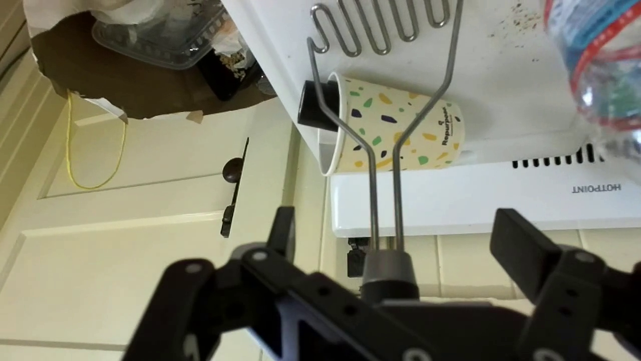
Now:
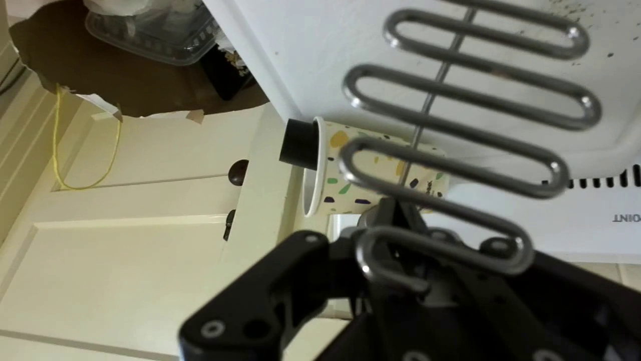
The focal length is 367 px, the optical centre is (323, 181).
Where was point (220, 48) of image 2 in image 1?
[216, 52]
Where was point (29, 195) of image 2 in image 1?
[14, 204]
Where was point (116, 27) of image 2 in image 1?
[119, 35]
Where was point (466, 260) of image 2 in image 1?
on the gripper
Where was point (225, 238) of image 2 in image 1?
[223, 234]
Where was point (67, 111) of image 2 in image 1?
[48, 118]
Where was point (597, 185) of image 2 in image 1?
[557, 163]
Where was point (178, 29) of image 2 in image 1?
[176, 35]
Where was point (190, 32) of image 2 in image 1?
[187, 38]
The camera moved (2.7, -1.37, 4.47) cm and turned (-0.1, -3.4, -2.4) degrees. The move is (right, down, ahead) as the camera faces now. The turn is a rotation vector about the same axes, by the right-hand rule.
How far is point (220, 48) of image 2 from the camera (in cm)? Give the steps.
Match in image 1: (216, 52)
Lens distortion: small
Without the rotation = (216, 52) rotated by (0.1, 3.4, 2.4) degrees = (245, 49)
Shift in x = 245 - 220 = 25 px
Pixels from centre = 245 - 323 = -78 px
Depth = (focal length · move right - pixels from centre · move ahead) / shift = (367 · 2.7 - (-78) · 4.47) / 25 = (990.9 - (-348.66)) / 25 = 1339.56 / 25 = 53.6 cm
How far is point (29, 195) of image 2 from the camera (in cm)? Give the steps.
Match in image 1: (14, 204)
Lens distortion: small
Without the rotation = (14, 204) rotated by (0.1, 3.4, 2.4) degrees = (49, 190)
Shift in x = 49 - 29 = 20 px
Pixels from centre = 49 - 323 = -274 px
Depth = (focal length · move right - pixels from centre · move ahead) / shift = (367 · 2.7 - (-274) · 4.47) / 20 = (990.9 - (-1224.78)) / 20 = 2215.68 / 20 = 110.8 cm
